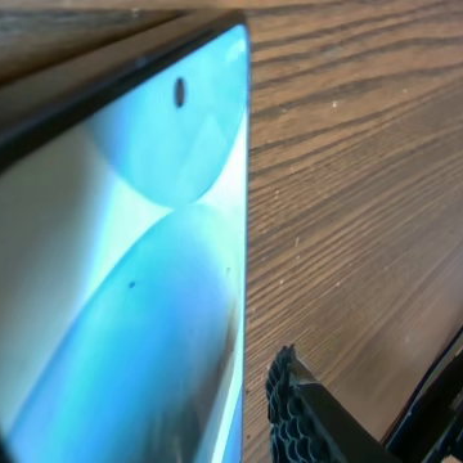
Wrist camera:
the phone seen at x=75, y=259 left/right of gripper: left
